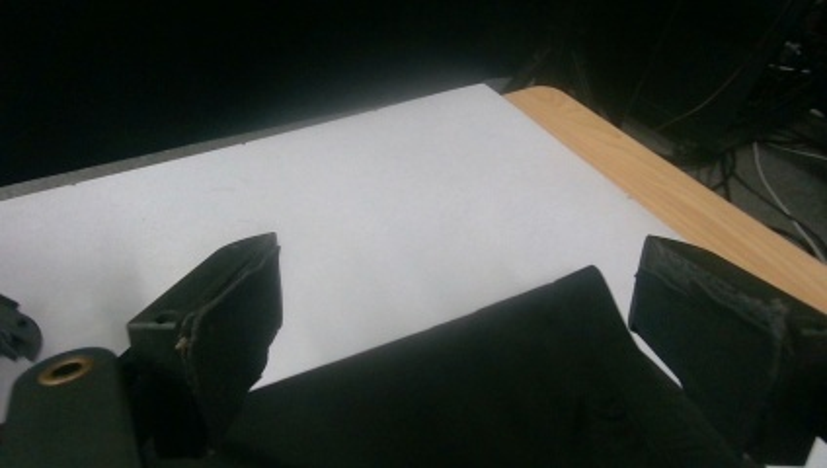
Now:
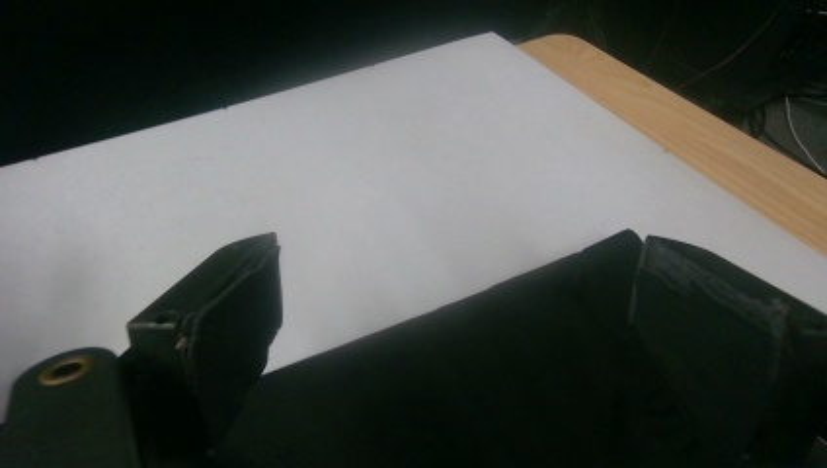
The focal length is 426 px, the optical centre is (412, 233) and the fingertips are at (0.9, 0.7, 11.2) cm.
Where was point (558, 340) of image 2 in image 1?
[532, 356]
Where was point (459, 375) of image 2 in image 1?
[447, 383]
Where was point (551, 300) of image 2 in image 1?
[527, 323]
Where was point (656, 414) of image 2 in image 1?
[610, 419]
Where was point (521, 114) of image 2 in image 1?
[506, 159]
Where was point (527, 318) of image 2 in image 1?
[507, 337]
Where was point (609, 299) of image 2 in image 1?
[576, 322]
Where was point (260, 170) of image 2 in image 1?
[275, 201]
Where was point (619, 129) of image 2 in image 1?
[590, 176]
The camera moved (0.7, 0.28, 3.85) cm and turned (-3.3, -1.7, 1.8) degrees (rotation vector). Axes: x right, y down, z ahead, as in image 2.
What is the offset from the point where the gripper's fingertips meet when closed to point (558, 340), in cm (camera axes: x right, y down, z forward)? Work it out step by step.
Match in image 1: (532, 356)
Lens distortion: small
Corrected for the turn = (532, 356) rotated by (3.3, 1.7, -1.8) degrees = (547, 327)
Parallax in y = 327 - 340 = -13 px
Pixels from centre = 327 - 233 = 94 px
Depth = (focal length * move down - pixels from centre * move ahead) / parallax = (426 * 0.28 - 94 * 3.85) / (-13) = (119.28 - 361.9) / (-13) = -242.62 / (-13) = 18.7 cm
Right of the camera = (x - centre x) * depth / focal length = (558 - 412) * 18.7 / 426 = 6.4 cm
Down from the camera = (y - centre y) * depth / focal length = (340 - 233) * 18.7 / 426 = 4.7 cm
From the fingertips = (right, down, depth) - fingertips = (6.4, 4.7, 18.7) - (0.9, 0.7, 11.2) = (5.5, 4.0, 7.5) cm
If I closed now, would that point be between the fingertips? no
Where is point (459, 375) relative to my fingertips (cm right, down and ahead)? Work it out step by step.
Match in image 1: (447, 383)
Lens distortion: small
Corrected for the turn = (447, 383) rotated by (3.3, 1.7, -1.8) degrees = (463, 355)
Parallax in y = 355 - 375 = -20 px
Pixels from centre = 355 - 233 = 122 px
Depth = (focal length * move down - pixels from centre * move ahead) / parallax = (426 * 0.28 - 122 * 3.85) / (-20) = (119.28 - 469.7) / (-20) = -350.42 / (-20) = 17.5 cm
Right of the camera = (x - centre x) * depth / focal length = (459 - 412) * 17.5 / 426 = 1.9 cm
Down from the camera = (y - centre y) * depth / focal length = (375 - 233) * 17.5 / 426 = 5.8 cm
From the fingertips = (right, down, depth) - fingertips = (1.9, 5.8, 17.5) - (0.9, 0.7, 11.2) = (1.0, 5.1, 6.3) cm
If I closed now, would that point be between the fingertips? no
